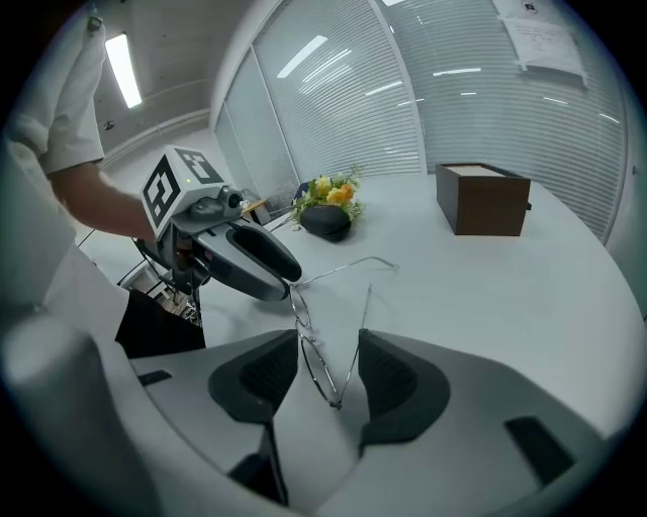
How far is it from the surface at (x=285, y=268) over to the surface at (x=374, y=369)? 152mm
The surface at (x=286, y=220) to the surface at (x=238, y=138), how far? 2269mm
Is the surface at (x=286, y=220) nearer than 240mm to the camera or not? no
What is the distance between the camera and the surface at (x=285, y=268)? 192mm
